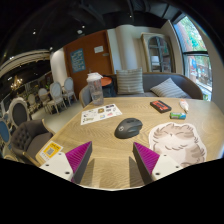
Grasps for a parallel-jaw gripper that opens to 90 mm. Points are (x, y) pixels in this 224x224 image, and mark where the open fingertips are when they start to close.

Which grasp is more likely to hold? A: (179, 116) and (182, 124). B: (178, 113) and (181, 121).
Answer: B

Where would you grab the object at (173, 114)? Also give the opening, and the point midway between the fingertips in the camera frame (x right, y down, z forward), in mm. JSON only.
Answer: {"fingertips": [[168, 112], [176, 121]], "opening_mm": 86, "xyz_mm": [281, 23, 338]}

